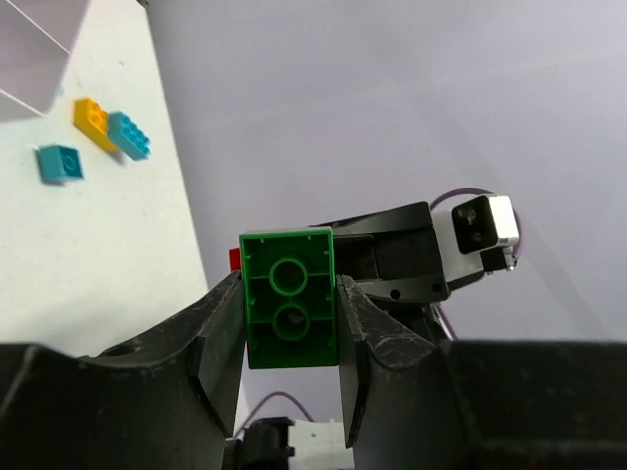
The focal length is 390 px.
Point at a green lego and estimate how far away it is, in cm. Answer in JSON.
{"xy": [288, 269], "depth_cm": 13.1}
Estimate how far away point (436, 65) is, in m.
0.742
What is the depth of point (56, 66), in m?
0.288
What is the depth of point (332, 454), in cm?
53.9
